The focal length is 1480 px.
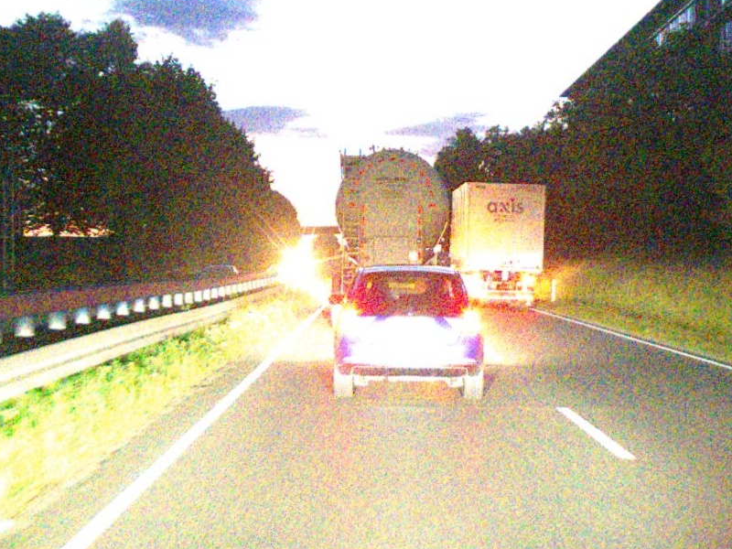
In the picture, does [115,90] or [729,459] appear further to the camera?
[115,90]

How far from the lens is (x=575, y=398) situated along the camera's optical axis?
16.7 meters

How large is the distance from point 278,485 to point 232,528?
160 cm

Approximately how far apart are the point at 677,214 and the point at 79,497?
6824cm

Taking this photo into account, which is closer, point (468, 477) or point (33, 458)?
point (33, 458)

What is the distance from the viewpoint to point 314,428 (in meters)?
13.3

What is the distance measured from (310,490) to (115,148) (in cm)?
7005

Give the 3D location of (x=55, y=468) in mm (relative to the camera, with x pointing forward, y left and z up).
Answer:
(9810, 2048, -1216)

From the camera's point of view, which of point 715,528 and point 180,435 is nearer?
point 715,528

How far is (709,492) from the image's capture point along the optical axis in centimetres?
992

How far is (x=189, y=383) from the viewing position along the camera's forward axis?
678 inches

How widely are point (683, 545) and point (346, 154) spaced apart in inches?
934

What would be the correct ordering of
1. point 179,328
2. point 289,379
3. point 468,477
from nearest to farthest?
point 468,477 → point 289,379 → point 179,328

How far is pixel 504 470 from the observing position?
10.8m

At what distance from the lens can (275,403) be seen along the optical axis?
51.4ft

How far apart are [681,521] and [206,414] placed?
6.60m

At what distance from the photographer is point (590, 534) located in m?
8.28

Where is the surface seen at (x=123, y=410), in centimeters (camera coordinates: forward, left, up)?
(1297, 211, -113)

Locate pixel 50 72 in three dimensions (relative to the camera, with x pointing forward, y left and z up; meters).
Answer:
(75.27, 15.97, 9.75)

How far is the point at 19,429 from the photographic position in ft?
34.3

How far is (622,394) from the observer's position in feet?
57.0

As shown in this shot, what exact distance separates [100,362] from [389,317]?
2.97 meters

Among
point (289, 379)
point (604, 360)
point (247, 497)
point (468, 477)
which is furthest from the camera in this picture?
point (604, 360)
